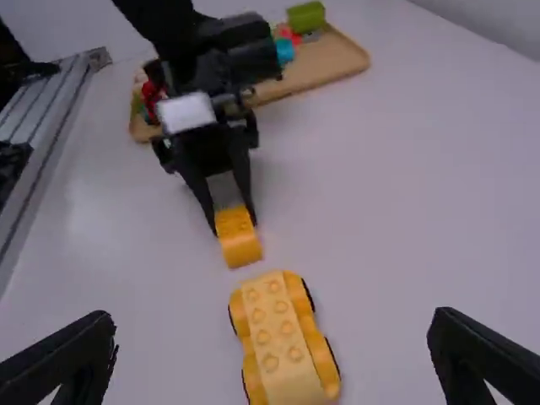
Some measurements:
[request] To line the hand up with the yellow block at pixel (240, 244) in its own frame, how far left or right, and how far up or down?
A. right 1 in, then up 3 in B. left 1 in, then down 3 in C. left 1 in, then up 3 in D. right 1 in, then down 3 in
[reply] B
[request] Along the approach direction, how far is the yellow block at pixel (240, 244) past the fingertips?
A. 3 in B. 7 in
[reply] B
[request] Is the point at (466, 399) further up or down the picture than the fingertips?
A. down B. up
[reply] A
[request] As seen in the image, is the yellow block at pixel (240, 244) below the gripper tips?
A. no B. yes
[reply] A
